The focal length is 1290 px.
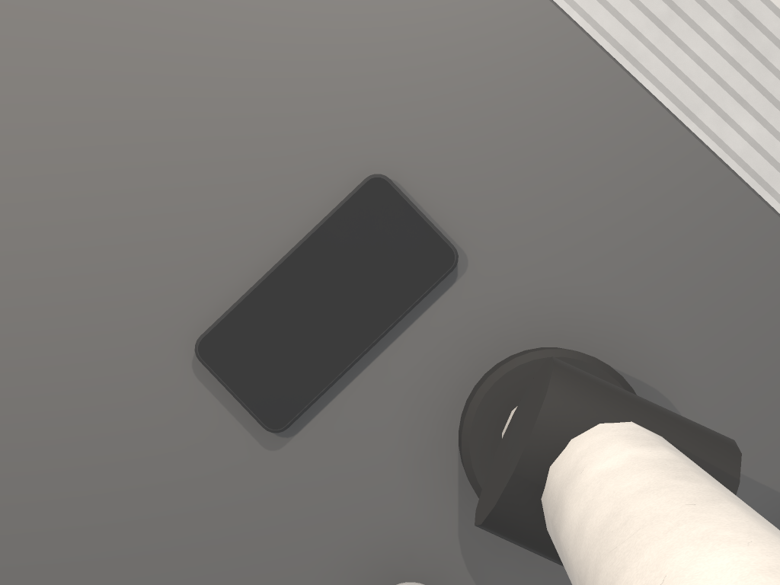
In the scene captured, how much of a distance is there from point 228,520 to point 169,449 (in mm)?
51

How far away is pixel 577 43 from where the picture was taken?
70.6 cm

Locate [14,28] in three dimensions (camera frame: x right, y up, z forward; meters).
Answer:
(-0.205, 0.144, 0.705)

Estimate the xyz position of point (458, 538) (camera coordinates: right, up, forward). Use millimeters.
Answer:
(38, -134, 703)

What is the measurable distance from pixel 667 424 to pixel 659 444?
0.206 ft

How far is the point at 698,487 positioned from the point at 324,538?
1.206 feet

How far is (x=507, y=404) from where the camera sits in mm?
669

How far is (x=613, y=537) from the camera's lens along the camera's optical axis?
35.2 centimetres

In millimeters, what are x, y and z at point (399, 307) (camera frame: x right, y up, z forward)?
(5, -8, 696)

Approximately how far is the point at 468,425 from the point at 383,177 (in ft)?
0.464

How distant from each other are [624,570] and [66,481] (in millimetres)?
447

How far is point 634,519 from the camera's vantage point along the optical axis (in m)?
0.347

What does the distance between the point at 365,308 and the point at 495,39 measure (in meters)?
0.164

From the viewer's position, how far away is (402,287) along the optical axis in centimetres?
69.6

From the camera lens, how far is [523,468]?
1.594 ft

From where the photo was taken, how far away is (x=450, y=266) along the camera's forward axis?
69.6 centimetres

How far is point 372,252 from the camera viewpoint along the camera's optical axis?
69.6 cm

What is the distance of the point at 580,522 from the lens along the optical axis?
0.395 m
